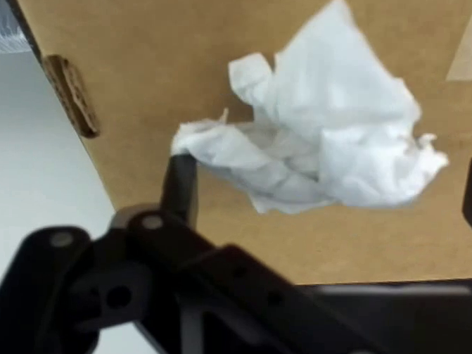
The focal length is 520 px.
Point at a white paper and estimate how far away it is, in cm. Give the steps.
Pixel: (347, 129)
Endpoints: (242, 189), (395, 77)
Span in pixels = √((395 − 242)² + (189 − 77)²) = 190 px
Actual span ≈ 5.5 cm
Depth = focal length × actual span ÷ span in pixels = 520 × 5.5 ÷ 190 = 15.1 cm
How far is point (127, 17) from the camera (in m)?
0.14
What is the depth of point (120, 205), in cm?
21.2
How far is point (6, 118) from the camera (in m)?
0.70
